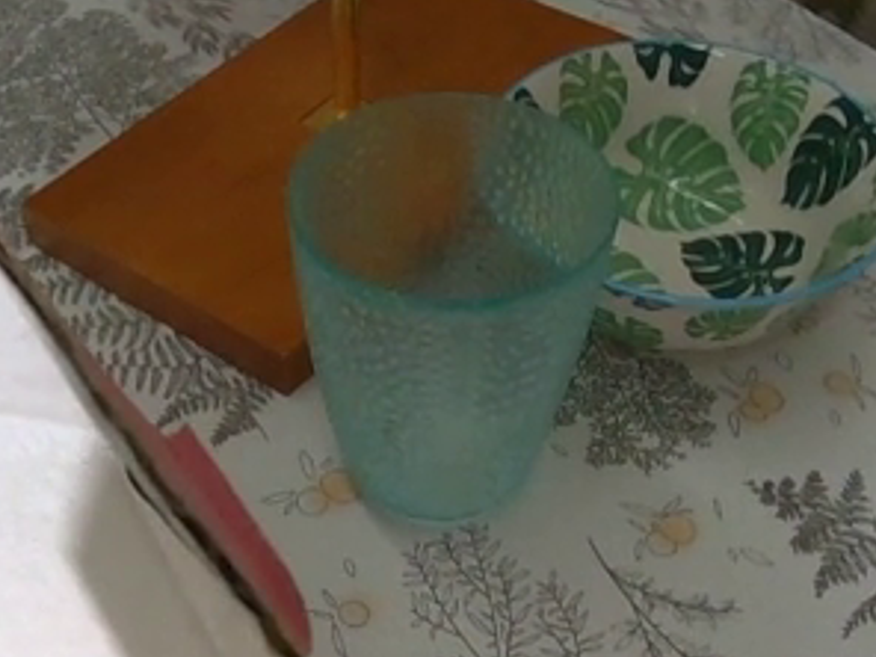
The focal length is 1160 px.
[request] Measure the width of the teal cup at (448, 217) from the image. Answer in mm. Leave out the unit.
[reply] 67
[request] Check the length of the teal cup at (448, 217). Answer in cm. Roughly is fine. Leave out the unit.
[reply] 11
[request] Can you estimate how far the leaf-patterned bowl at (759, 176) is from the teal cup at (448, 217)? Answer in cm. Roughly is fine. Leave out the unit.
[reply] 13
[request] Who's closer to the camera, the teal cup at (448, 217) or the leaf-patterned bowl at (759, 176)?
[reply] teal cup
